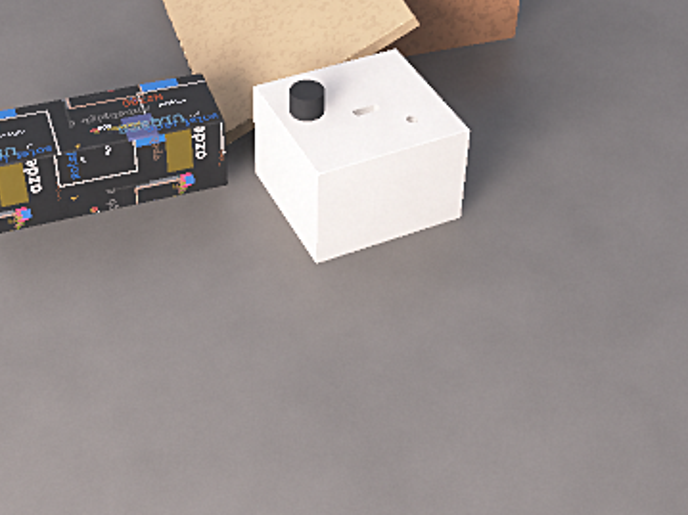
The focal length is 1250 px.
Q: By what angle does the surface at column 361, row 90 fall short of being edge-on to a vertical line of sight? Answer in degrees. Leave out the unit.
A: 90
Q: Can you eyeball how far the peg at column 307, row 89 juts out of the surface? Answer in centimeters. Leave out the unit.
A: 1.1
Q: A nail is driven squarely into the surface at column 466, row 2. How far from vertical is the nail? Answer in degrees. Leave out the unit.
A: 90
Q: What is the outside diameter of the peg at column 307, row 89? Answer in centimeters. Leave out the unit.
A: 1.5
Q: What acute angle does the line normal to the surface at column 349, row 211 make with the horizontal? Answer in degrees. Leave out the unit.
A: 0
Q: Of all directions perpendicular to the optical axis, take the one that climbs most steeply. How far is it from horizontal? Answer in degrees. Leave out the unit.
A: 46
